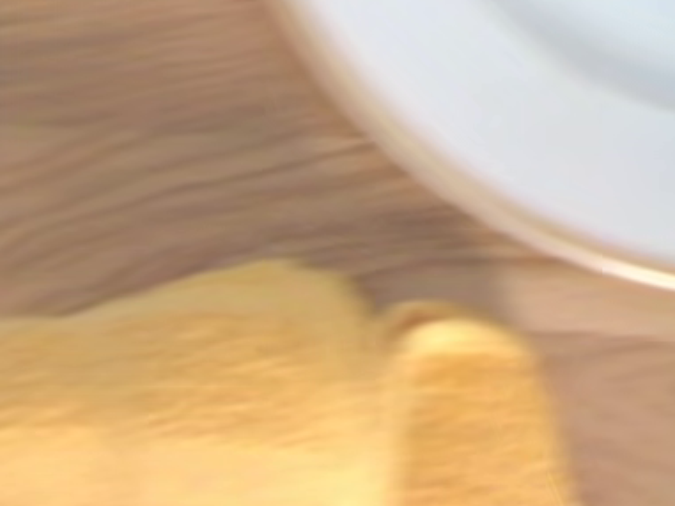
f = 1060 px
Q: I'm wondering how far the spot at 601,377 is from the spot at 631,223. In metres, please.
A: 0.039 metres
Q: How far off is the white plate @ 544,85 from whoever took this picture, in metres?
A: 0.272 metres
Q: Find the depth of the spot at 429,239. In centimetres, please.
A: 27.4 centimetres
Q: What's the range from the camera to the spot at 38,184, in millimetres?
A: 275 millimetres
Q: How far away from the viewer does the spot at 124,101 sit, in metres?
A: 0.279 metres
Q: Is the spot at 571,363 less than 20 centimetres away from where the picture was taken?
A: No
